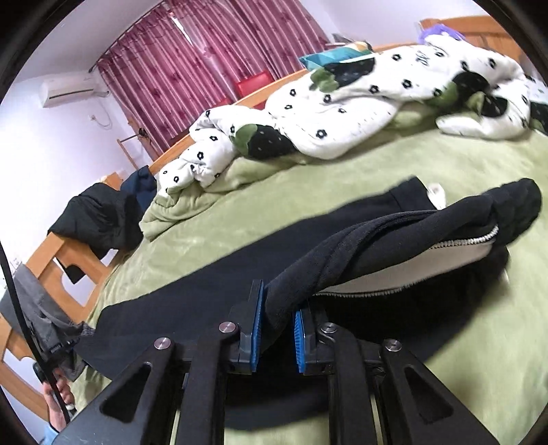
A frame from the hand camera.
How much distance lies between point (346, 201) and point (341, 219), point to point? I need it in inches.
Estimated: 2.8 in.

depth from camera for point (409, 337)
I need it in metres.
The camera is 0.145 m from point (409, 337).

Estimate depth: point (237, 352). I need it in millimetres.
Estimated at 70 mm.

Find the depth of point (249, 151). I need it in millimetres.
The camera is 577 mm from point (249, 151).

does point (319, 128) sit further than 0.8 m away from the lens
no

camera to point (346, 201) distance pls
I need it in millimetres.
Somewhere near 350 mm.

